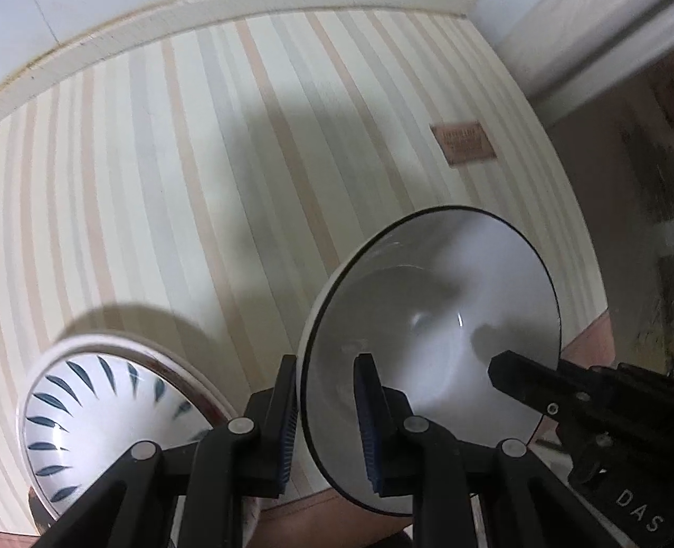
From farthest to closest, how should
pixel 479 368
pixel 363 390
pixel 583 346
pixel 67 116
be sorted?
1. pixel 583 346
2. pixel 67 116
3. pixel 479 368
4. pixel 363 390

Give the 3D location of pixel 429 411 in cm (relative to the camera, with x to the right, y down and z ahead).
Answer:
(4.7, 6.9, 15.0)

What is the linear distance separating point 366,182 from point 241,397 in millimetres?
207

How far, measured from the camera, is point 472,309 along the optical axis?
147 millimetres

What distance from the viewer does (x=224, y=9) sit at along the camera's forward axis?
0.252m

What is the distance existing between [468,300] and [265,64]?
289mm

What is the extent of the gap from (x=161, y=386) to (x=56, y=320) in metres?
0.131

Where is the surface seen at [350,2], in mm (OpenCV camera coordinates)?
(21, -338, 301)

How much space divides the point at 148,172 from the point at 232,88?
0.368ft

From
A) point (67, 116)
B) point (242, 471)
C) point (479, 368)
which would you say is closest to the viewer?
point (242, 471)

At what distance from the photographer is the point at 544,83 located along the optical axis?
1.187ft

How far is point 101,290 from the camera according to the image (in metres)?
0.216

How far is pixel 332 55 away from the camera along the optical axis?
0.956 feet

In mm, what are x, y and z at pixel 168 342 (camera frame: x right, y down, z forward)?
(-130, 53, 224)

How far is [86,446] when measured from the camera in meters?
0.178

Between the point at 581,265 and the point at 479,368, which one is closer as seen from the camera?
the point at 479,368

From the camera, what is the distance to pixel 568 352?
31.5 cm

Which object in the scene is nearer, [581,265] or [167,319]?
[167,319]

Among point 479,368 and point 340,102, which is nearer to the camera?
point 479,368

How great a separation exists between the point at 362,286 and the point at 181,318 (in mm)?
157

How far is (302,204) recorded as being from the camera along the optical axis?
0.859ft

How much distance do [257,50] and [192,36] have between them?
0.081 m

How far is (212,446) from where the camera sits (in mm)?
65
